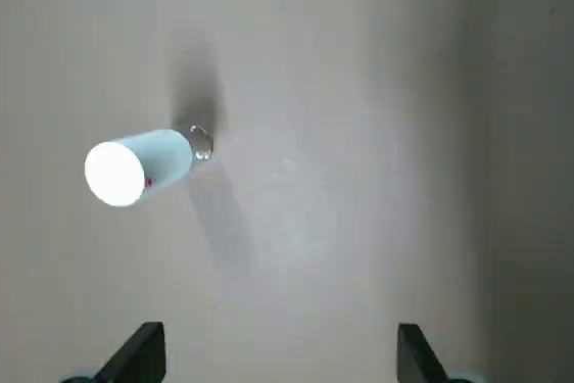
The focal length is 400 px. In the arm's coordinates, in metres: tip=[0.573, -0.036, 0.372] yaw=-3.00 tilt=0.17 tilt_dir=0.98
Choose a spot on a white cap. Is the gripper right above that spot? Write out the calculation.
White cap: pixel (113, 169)
Going straight down, the gripper lands at: (336, 167)
Error right in the image ≈ -0.195 m
Error up in the image ≈ 0.026 m
Image right, in the arm's axes = (cos(yaw), sin(yaw)) = (cos(-3.00), sin(-3.00)) = (-0.990, -0.141)
Image up, in the arm's axes = (-sin(yaw), cos(yaw)) = (0.141, -0.990)
Move = error right × image right + error up × image up = -0.195 × (-0.990, -0.141) + 0.026 × (0.141, -0.990) = (0.197, 0.002) m
Goal = tip + move = (0.573, -0.036) + (0.197, 0.002) = (0.770, -0.034) m
Distance to move = √(0.197² + 0.002²) = 0.197 m
Lined up (within 0.02 m)? 0.197 ≥ 0.02, so no
